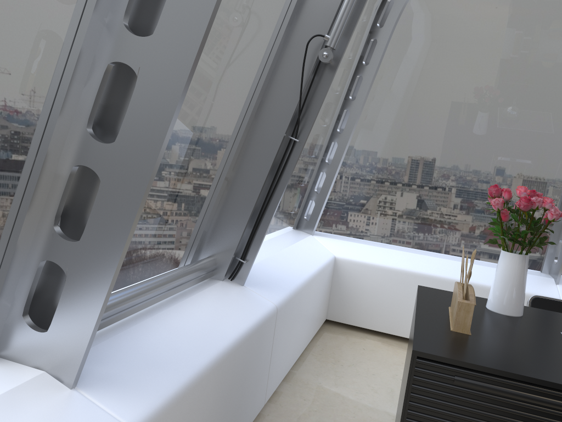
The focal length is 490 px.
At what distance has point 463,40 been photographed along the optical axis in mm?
3844

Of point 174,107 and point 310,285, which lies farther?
point 310,285

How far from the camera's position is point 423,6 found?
385cm

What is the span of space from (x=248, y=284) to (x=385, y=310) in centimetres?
184

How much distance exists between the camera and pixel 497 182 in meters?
4.12

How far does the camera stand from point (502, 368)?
1586mm

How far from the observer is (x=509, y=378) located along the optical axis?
1.58m

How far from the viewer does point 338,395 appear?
3072 mm

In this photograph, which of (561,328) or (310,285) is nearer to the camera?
(561,328)

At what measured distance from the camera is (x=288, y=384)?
10.2 feet

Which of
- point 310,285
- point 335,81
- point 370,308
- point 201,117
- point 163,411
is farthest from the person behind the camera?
point 370,308

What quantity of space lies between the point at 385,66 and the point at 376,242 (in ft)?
5.33

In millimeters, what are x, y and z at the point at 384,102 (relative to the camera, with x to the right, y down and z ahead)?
(894, -937, 4207)

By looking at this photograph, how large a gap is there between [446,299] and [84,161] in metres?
1.80

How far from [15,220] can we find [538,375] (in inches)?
65.3

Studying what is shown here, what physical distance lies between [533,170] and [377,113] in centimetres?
136

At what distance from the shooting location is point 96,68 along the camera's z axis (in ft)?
4.26

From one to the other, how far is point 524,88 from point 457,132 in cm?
59

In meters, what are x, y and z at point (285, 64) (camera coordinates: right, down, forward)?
(0.02, -0.74, 2.45)

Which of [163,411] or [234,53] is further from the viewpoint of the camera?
[234,53]

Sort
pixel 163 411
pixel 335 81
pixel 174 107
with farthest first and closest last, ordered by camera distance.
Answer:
pixel 335 81
pixel 163 411
pixel 174 107

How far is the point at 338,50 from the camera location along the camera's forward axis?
2448 mm

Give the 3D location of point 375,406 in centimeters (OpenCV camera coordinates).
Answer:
(58, 120, 299)
